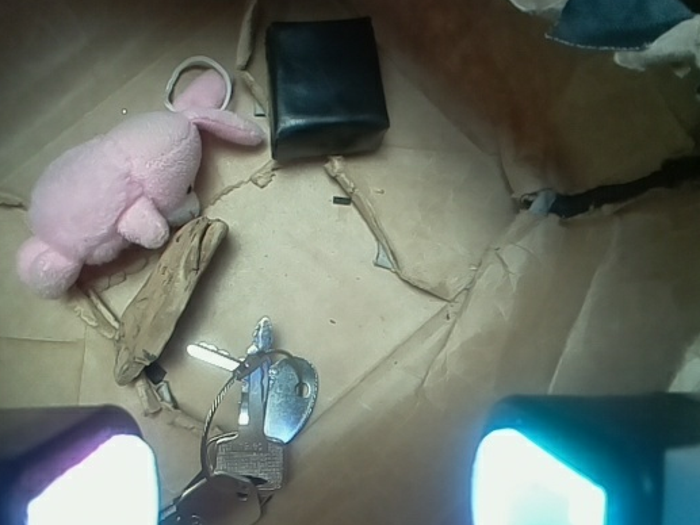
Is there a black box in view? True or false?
True.
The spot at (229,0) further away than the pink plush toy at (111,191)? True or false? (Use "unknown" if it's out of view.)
True.
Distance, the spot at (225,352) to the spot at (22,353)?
Around 0.076 meters.
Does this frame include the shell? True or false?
False.
